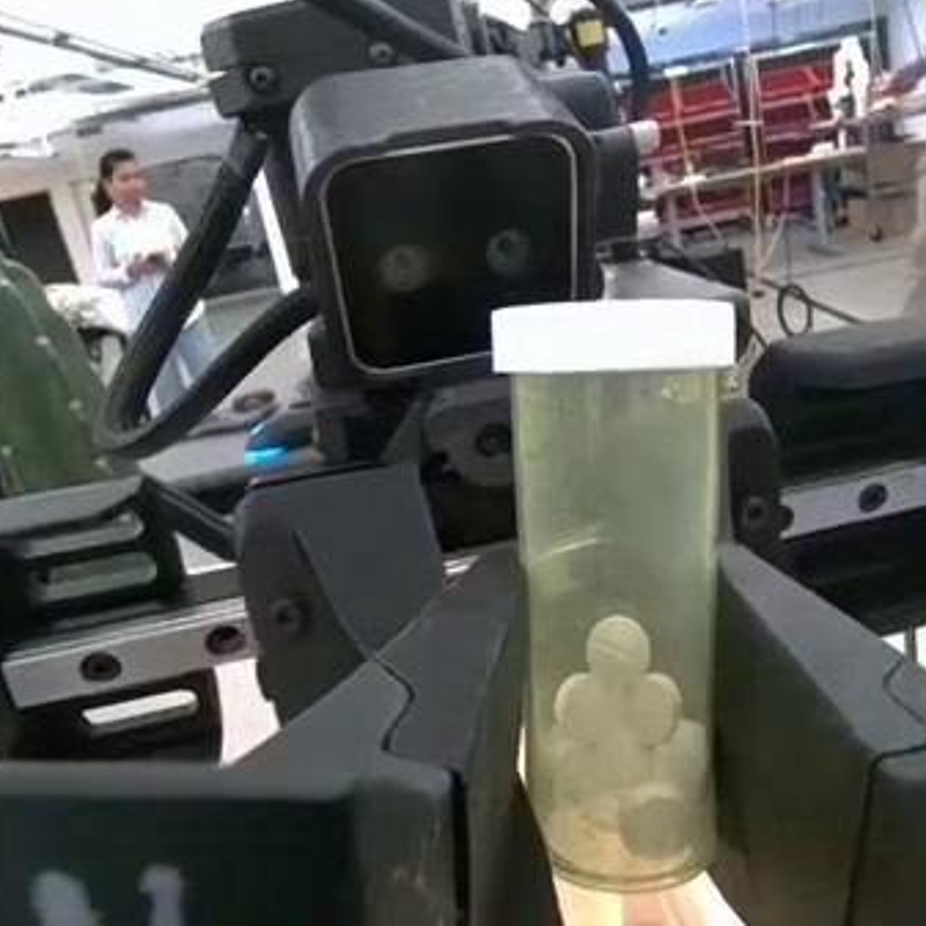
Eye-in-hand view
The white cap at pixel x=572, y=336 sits 9.1 cm from the camera.
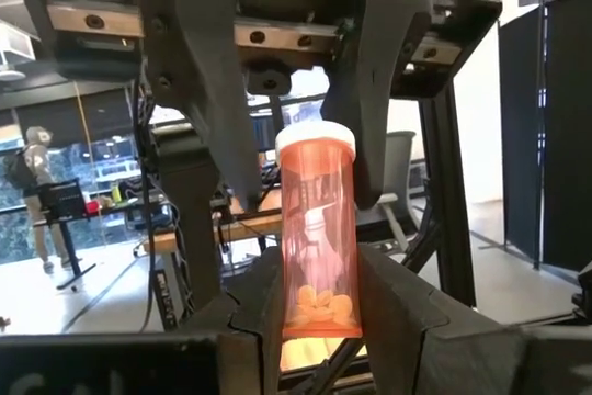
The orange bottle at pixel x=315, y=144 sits 10.7 cm from the camera.
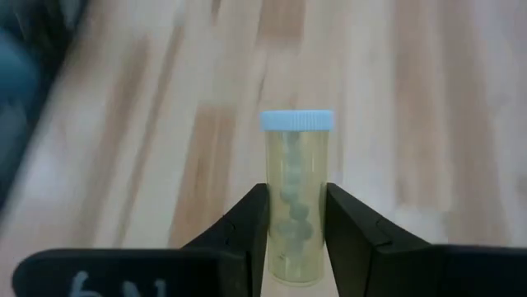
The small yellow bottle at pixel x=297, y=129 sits 9.4 cm from the camera.
